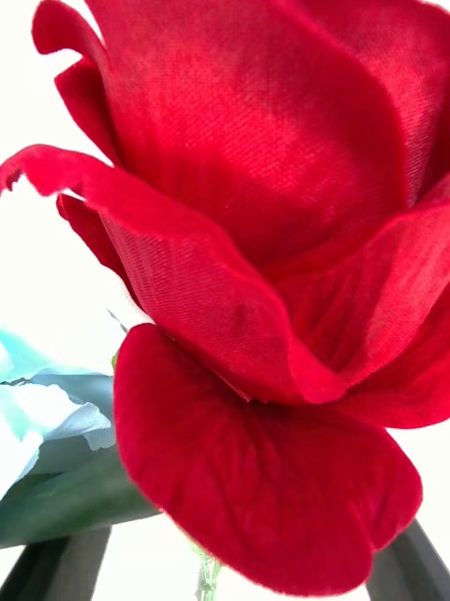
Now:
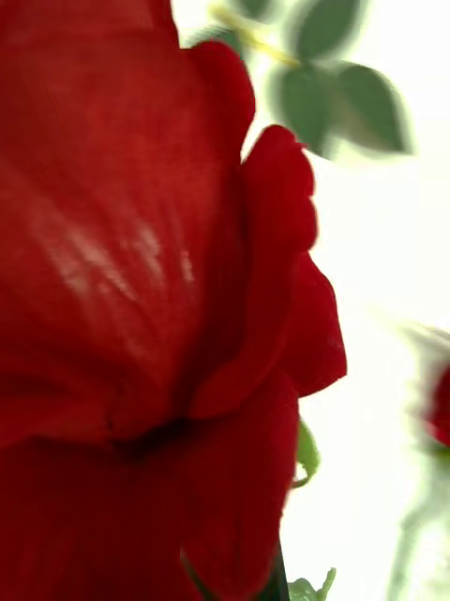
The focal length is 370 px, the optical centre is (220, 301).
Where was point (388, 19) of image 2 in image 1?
out of view
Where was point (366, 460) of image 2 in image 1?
out of view
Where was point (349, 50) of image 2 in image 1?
out of view
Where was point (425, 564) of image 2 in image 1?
out of view
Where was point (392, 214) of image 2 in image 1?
out of view
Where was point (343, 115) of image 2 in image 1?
out of view
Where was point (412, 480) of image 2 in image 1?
out of view
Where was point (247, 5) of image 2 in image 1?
out of view
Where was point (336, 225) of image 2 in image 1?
out of view
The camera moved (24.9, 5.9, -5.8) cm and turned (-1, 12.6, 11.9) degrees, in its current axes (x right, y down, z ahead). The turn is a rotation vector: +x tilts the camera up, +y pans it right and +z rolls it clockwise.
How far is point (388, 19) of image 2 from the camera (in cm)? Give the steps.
In image 1: out of view, so can't triangulate
Depth ≈ 22.2 cm
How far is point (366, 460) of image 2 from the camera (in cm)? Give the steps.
In image 1: out of view, so can't triangulate
Depth ≈ 28.3 cm
